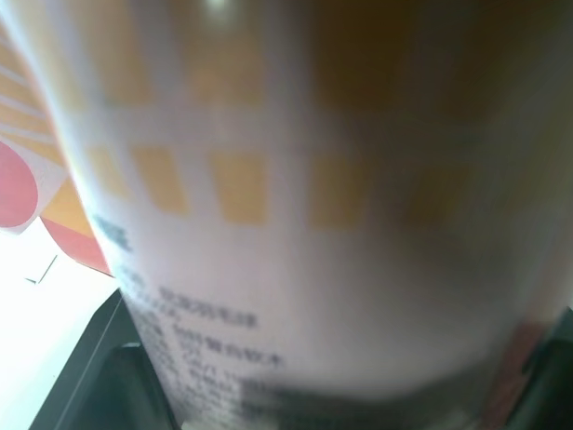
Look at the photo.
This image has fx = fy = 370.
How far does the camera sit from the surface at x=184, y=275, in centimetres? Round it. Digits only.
5
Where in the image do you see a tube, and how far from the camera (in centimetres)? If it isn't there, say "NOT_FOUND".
x=293, y=208, 5 cm
